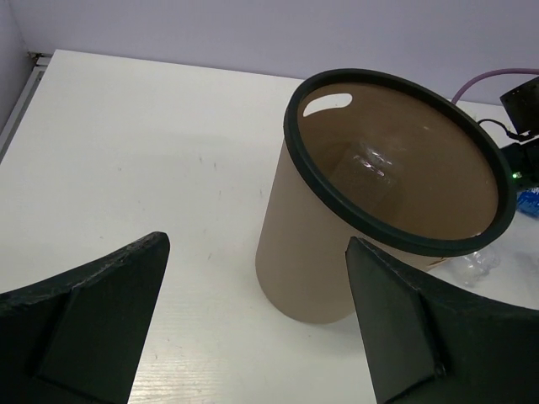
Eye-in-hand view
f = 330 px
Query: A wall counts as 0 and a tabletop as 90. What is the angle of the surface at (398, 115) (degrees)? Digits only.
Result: 10
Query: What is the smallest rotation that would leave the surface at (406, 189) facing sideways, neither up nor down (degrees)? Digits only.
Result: 11
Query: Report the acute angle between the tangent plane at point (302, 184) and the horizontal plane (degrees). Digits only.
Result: 79
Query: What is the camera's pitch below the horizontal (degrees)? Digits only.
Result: 53
